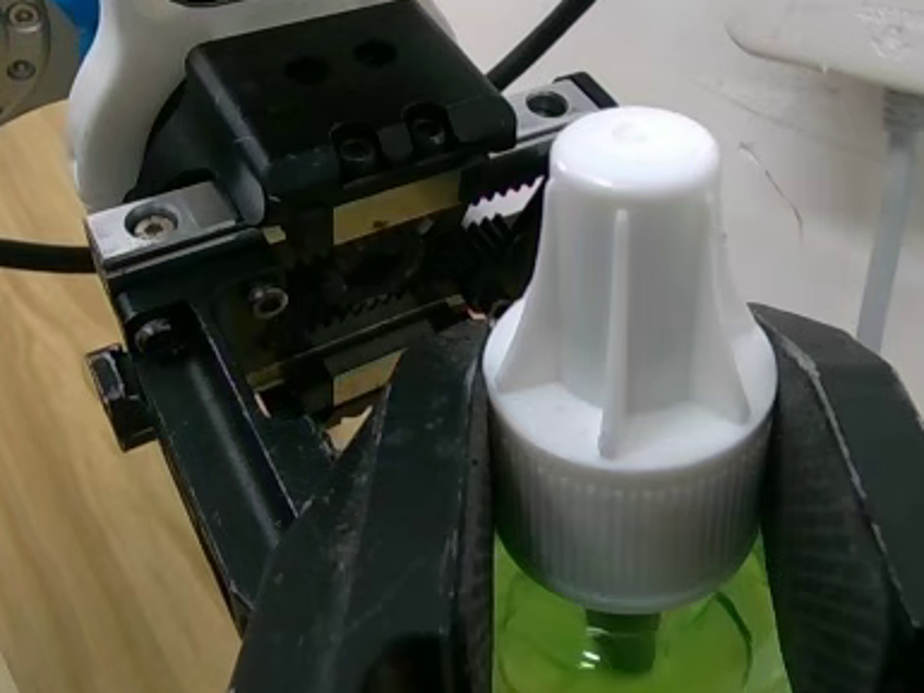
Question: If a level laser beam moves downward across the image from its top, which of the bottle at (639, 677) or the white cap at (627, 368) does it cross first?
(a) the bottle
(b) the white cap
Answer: (b)

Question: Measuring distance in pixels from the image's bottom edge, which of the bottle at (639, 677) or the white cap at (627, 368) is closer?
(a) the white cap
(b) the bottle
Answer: (b)

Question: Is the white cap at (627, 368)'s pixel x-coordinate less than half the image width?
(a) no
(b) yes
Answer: (a)

